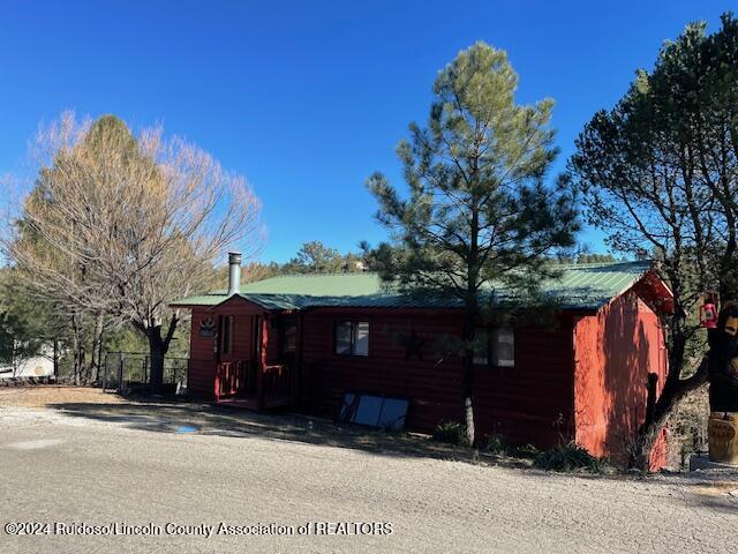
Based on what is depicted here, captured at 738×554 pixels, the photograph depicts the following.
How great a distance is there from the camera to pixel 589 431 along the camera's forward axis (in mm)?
10516

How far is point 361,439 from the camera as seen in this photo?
10.1m

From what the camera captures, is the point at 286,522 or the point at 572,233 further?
the point at 572,233

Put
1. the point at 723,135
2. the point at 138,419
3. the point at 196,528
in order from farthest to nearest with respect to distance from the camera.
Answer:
1. the point at 138,419
2. the point at 723,135
3. the point at 196,528

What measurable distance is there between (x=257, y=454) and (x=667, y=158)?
7.97 m

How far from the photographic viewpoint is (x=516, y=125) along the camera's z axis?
30.0 feet

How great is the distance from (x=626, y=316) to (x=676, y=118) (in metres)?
5.32

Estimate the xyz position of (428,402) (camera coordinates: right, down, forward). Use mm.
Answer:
(1300, 2738, 11945)

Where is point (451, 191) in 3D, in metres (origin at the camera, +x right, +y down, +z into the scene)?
(1.42, -1.48, 9.38)

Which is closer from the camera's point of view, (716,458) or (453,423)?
(716,458)

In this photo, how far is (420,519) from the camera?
4910 millimetres

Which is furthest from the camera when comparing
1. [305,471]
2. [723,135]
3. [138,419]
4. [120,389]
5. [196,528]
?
[120,389]

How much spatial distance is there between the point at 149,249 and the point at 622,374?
12.6 metres

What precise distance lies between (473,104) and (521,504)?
635 centimetres

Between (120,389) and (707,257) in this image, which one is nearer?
(707,257)

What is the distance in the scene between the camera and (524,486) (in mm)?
6199

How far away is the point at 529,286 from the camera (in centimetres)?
907

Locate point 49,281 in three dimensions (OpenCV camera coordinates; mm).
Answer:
(-9212, 116, 15711)

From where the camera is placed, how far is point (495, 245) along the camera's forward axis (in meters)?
9.41

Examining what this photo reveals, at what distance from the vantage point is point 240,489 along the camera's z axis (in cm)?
577

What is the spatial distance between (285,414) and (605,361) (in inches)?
283

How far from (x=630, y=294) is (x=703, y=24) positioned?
5826mm

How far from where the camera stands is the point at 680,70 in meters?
8.47
